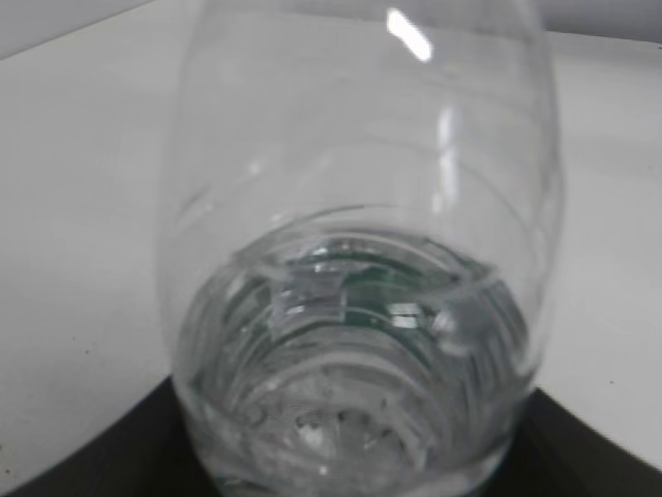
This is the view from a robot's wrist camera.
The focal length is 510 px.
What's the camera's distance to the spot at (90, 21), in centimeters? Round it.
The spot at (90, 21) sits about 51 cm away.
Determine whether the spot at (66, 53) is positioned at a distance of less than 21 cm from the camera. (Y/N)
N
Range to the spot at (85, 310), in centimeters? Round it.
19 cm from the camera.
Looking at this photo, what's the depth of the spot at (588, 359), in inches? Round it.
Maybe 7 in.
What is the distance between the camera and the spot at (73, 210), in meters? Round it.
Approximately 0.24 m.
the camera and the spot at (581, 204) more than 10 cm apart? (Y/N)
Y
